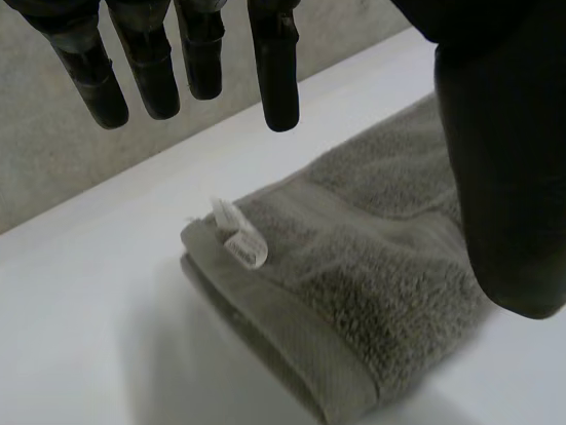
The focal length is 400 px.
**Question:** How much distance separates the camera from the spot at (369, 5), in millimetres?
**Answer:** 738 millimetres.

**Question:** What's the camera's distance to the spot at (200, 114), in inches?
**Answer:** 25.6 inches.

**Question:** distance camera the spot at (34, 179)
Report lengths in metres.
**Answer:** 0.568 metres.

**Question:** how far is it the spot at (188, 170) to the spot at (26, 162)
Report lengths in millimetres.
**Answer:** 235 millimetres.

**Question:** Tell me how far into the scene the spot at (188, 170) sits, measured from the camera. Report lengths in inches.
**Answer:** 21.0 inches.

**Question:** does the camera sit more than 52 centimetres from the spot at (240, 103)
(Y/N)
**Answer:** Y.

